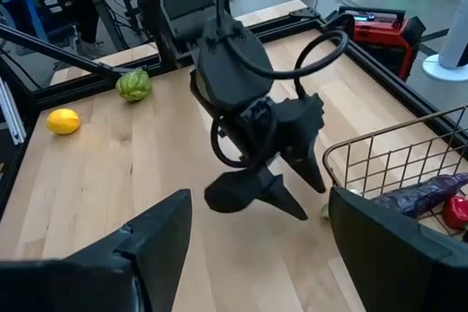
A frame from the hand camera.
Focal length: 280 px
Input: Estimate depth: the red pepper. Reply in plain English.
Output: About 12.5 inches.
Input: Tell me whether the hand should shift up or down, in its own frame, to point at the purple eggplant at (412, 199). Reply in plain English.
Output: You'd move down.
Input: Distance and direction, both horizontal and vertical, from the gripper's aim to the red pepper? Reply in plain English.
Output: Just 9.8 inches right and 4.7 inches down.
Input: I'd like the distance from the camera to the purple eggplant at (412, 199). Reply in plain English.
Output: Looks like 13.2 inches.
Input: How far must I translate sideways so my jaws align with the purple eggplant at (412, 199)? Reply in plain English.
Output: About 8.1 inches right.
